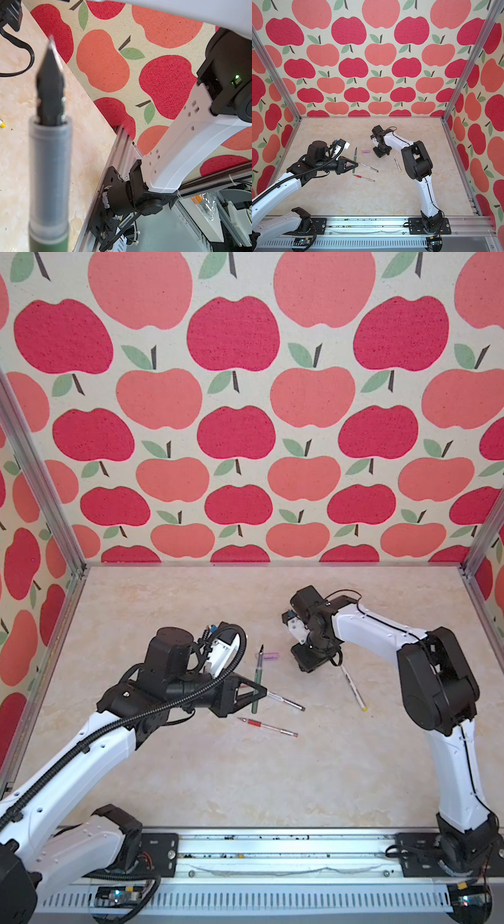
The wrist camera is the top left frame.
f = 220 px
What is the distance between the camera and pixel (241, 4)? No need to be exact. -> ~222 millimeters.
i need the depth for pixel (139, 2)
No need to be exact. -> ~196 millimeters.
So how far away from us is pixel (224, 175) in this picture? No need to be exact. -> ~814 millimeters.
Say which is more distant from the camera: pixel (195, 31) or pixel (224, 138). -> Pixel (195, 31).
